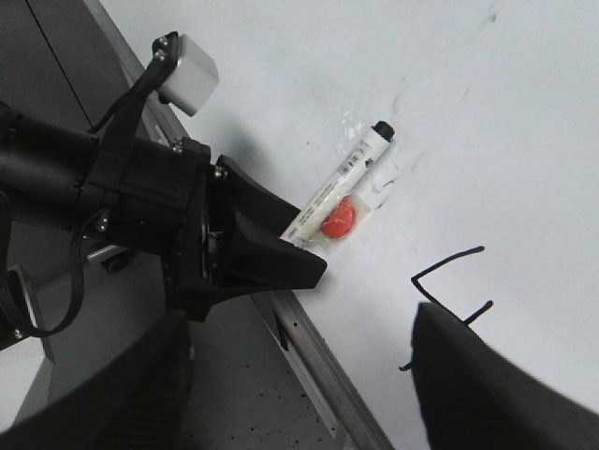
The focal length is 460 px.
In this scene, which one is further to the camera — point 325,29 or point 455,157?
point 325,29

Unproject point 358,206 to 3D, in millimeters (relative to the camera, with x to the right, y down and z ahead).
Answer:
(37, -6, 304)

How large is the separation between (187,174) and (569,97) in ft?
0.659

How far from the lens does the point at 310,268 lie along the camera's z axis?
0.272 m

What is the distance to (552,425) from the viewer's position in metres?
0.064

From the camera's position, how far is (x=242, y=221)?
0.250 meters

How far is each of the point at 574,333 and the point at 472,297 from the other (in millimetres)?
50

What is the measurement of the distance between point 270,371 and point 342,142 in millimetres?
973

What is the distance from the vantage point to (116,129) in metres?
0.232

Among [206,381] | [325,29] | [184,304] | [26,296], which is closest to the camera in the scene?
[184,304]

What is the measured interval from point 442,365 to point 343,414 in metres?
0.215

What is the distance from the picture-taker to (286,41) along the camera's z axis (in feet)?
1.189

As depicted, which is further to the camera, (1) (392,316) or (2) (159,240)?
(1) (392,316)

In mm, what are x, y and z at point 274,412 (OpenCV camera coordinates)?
(-70, 484, 1132)

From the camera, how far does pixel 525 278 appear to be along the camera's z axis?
0.238m

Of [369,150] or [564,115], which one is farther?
[369,150]

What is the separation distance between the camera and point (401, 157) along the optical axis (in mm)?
289

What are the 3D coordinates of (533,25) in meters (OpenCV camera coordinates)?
(0.123, -0.101, 0.248)

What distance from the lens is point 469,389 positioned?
0.266ft

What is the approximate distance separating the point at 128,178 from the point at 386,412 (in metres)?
0.199

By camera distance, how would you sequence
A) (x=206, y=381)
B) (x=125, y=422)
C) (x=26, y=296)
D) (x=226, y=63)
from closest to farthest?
(x=125, y=422), (x=226, y=63), (x=26, y=296), (x=206, y=381)

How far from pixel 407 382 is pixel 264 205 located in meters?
0.141

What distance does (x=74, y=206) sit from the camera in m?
0.229
